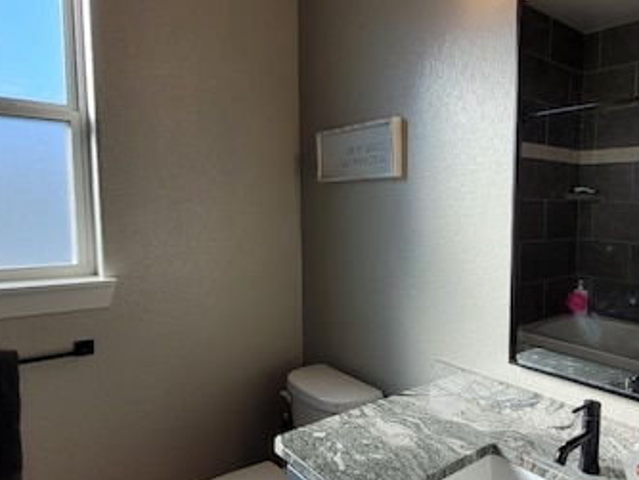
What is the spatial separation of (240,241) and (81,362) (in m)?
0.68

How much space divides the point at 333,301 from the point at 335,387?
1.20ft

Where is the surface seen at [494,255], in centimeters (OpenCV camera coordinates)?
(51, 4, 131)

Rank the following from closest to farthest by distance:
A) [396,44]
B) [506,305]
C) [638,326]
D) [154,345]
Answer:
[638,326] → [506,305] → [396,44] → [154,345]

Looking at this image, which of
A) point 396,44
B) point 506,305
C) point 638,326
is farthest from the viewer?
point 396,44

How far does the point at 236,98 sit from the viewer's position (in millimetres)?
2044

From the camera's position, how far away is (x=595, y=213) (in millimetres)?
1104

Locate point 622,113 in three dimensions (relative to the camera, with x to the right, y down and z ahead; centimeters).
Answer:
(72, -30, 103)

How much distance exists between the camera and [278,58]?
2126 millimetres

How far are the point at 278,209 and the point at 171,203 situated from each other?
0.43 meters

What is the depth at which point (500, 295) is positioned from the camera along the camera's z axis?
4.27 ft

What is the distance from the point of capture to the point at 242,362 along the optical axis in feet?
7.01

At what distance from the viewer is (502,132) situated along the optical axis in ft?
4.13

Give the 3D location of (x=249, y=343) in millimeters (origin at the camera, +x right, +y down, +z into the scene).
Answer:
(-266, 440, 2150)

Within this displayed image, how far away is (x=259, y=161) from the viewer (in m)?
2.11

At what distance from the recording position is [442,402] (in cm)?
130

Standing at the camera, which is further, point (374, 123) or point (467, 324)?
point (374, 123)

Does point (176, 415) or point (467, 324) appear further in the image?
point (176, 415)

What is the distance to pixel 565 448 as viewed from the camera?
0.91 m

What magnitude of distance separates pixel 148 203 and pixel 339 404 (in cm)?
100

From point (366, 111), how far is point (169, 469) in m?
1.58

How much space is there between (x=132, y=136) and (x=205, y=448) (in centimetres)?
125

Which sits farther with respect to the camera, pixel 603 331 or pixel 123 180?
pixel 123 180
